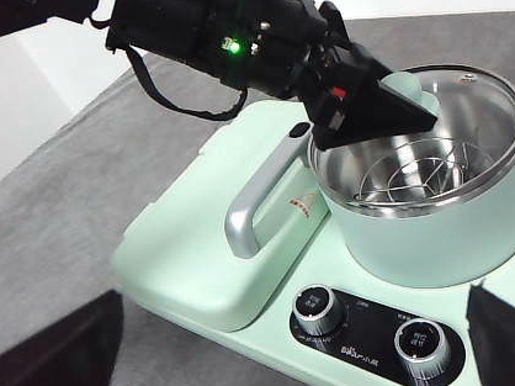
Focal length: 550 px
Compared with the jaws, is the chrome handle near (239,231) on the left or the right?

Left.

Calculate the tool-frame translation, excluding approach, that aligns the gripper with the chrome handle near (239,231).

You'd move 1.7 inches to the left and 5.1 inches down.

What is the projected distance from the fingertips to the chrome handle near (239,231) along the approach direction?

Still 11.3 inches.

